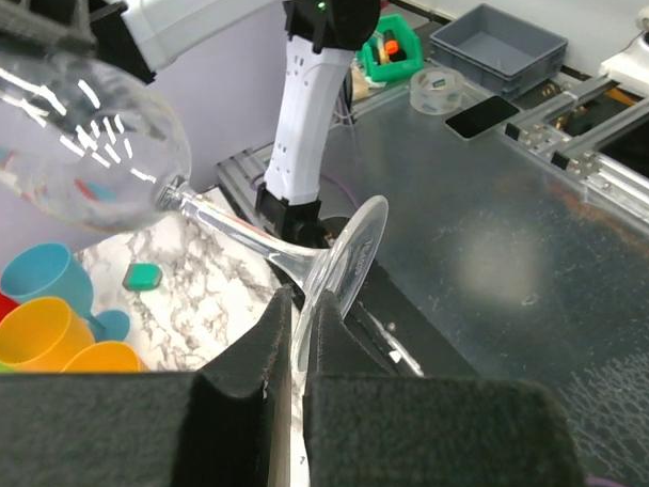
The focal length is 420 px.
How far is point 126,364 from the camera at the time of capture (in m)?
0.44

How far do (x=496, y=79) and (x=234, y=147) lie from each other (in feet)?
6.13

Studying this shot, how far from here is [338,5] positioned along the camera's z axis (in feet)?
1.32

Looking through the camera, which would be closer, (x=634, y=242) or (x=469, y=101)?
(x=634, y=242)

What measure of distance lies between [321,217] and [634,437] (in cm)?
51.9

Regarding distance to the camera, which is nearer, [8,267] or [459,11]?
[8,267]

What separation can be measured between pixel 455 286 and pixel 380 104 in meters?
0.49

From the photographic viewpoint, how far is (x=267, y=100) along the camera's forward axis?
824 mm

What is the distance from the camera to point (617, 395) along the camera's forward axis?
49.2 cm

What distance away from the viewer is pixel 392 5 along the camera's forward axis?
3.21 m

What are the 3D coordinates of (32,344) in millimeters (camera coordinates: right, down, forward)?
(-344, 119, 486)

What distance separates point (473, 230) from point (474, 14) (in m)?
2.36

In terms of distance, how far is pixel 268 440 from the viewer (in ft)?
0.24

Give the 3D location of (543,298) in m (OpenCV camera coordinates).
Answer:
(0.310, 0.078, 0.586)

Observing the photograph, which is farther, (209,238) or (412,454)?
(209,238)

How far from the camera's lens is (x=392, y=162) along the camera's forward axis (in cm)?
80.3

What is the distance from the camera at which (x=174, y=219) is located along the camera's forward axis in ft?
2.54

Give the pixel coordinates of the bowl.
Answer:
[77,147]
